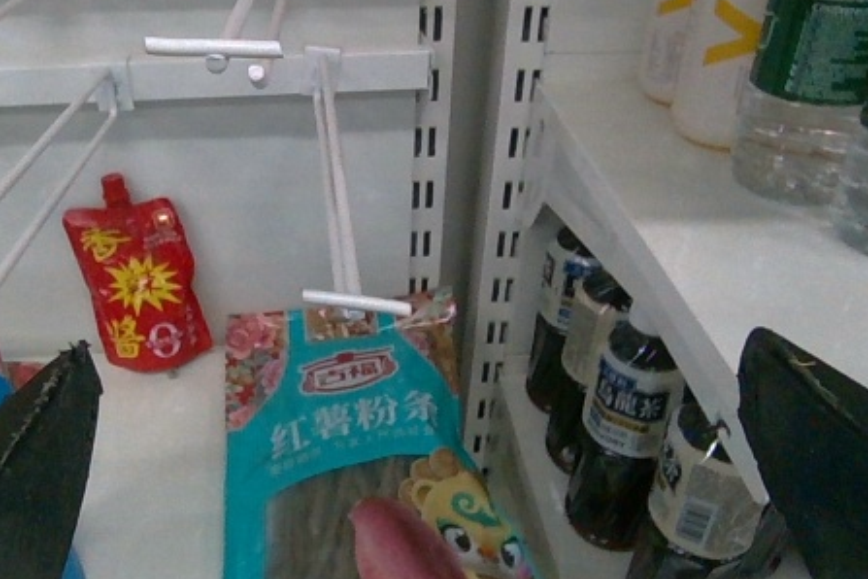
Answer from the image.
The estimated width of the red pouch at <134, 255> is 8.8 centimetres.
For the red pouch at <134, 255> versus the green label at <820, 45>, the deeper object is the red pouch.
